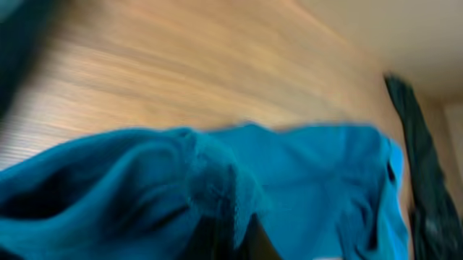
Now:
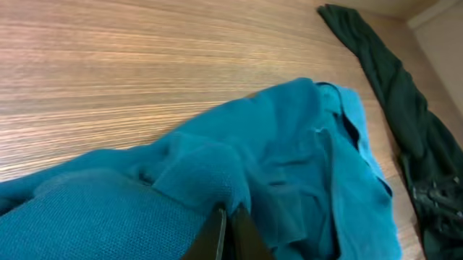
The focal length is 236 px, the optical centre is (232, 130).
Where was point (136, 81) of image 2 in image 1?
[268, 86]
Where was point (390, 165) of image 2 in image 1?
[405, 214]
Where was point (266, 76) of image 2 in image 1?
[341, 113]
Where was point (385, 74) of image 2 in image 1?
[419, 144]
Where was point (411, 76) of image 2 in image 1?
[437, 155]
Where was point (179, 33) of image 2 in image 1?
[297, 62]
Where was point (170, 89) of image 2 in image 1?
[285, 99]
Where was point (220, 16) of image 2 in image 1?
[322, 59]
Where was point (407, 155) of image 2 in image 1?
[420, 210]
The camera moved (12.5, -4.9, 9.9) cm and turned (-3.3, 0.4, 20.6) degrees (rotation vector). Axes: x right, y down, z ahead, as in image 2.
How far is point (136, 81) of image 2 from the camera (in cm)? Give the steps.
Match in image 1: (268, 86)
Lens distortion: small
Corrected for the turn = (268, 86) rotated by (3.3, -0.4, -20.6) degrees = (246, 62)
Disparity in x = 246 - 136 = 110 px
Pixels from centre = 246 - 232 = 14 px
Depth = (focal length * move right - pixels from centre * move ahead) / disparity = (236 * 12.5 - 14 * 9.9) / 110 = (2950 - 138.6) / 110 = 2811.4 / 110 = 25.6 cm
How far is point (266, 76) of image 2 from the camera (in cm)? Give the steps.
Match in image 1: (341, 113)
Lens distortion: small
Corrected for the turn = (341, 113) rotated by (3.3, -0.4, -20.6) degrees = (325, 62)
Disparity in x = 325 - 266 = 59 px
Pixels from centre = 325 - 232 = 93 px
Depth = (focal length * move right - pixels from centre * move ahead) / disparity = (236 * 12.5 - 93 * 9.9) / 59 = (2950 - 920.7) / 59 = 2029.3 / 59 = 34.4 cm
